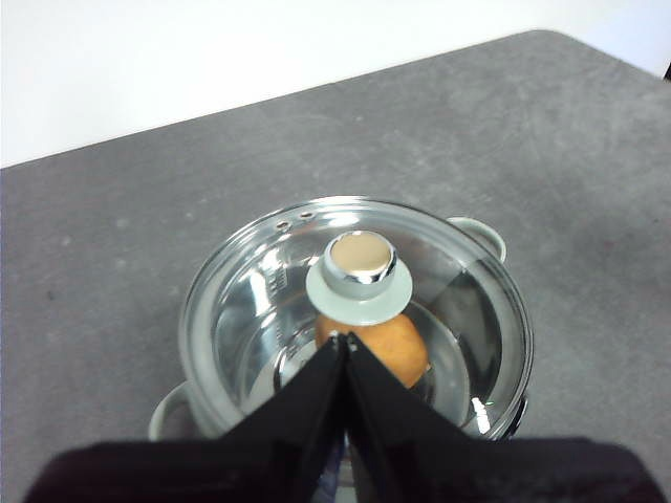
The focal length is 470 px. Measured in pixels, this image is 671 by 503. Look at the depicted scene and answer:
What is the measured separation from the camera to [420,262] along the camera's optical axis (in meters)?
0.41

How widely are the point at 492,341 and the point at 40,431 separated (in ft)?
1.28

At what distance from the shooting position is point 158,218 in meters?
0.61

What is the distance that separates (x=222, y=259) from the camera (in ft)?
1.21

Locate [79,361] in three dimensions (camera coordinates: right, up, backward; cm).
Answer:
(-25.7, -10.6, -46.5)

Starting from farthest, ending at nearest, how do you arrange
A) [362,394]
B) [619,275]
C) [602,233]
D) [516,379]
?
[602,233]
[619,275]
[516,379]
[362,394]

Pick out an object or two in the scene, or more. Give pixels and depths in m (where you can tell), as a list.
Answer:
- lid (356, 304): 0.303 m
- orange-brown potato (380, 349)

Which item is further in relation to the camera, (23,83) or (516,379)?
(23,83)

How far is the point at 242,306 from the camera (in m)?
0.38

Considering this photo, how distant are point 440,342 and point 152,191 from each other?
1.450 ft

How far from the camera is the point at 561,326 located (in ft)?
1.61

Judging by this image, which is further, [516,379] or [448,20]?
[448,20]

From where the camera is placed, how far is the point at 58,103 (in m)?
0.65

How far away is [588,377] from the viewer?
17.75 inches

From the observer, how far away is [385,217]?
412 mm

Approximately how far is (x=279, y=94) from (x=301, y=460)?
2.632 feet

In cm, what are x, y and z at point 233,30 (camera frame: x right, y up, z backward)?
(-16.1, 32.4, -70.0)

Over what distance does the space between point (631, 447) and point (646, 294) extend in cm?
18.7
